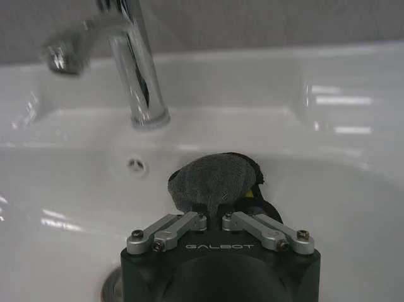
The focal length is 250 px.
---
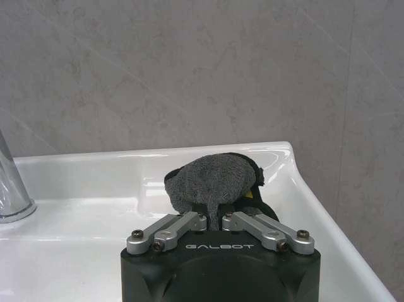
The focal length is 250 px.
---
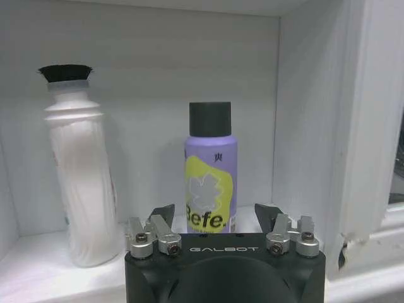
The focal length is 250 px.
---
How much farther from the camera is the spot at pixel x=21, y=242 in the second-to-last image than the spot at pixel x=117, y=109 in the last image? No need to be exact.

7 centimeters

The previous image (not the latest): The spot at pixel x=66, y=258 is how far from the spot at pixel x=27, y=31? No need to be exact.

Approximately 32 centimeters

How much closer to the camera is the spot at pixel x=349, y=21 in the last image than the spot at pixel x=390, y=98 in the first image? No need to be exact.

9 centimeters

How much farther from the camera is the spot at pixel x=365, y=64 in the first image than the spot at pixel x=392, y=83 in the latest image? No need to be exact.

10 centimeters

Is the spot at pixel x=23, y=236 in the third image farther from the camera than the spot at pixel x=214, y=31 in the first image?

No

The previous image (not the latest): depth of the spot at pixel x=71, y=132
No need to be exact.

Approximately 39 centimeters

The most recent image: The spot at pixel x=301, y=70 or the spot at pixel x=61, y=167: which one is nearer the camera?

The spot at pixel x=61, y=167

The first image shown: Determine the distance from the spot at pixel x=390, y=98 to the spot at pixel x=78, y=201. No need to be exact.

Approximately 39 centimeters

